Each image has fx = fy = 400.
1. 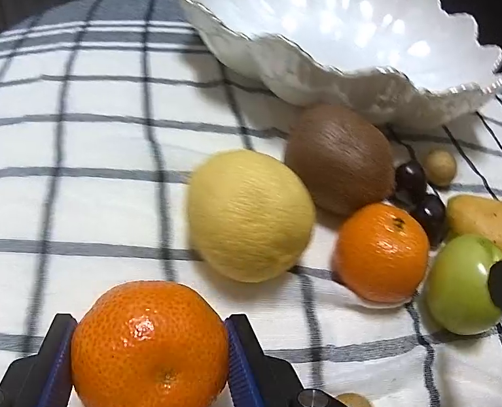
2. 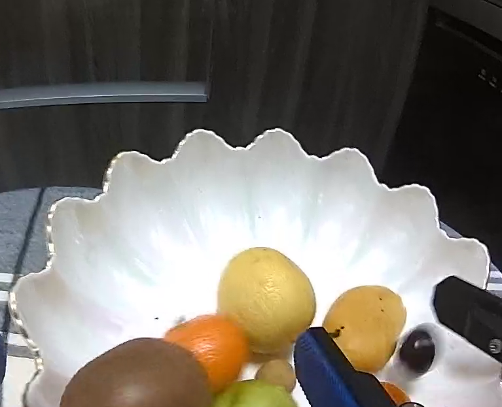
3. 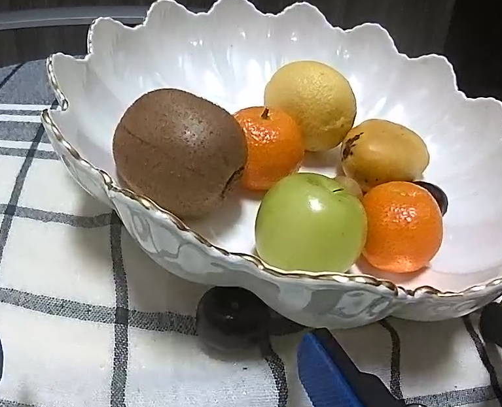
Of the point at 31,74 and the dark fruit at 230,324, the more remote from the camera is the point at 31,74.
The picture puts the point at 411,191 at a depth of 7.3 in.
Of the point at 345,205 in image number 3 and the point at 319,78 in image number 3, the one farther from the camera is the point at 319,78 in image number 3.
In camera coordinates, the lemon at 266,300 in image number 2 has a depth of 8.0 in.
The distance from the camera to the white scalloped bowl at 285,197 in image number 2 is 12.1 in.
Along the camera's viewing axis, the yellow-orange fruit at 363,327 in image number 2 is 8.4 in out.
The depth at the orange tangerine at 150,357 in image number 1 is 3.5 in.
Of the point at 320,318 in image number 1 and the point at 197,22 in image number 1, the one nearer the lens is the point at 320,318 in image number 1.
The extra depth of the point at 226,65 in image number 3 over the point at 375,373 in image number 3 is 5.4 in.
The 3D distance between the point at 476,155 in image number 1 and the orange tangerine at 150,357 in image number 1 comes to 12.1 in.
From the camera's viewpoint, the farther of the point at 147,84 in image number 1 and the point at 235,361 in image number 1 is the point at 147,84 in image number 1.
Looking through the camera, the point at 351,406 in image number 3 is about 3.2 in away.
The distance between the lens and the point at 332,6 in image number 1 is 15.6 in.
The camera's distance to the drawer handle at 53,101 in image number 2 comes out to 24.3 in.
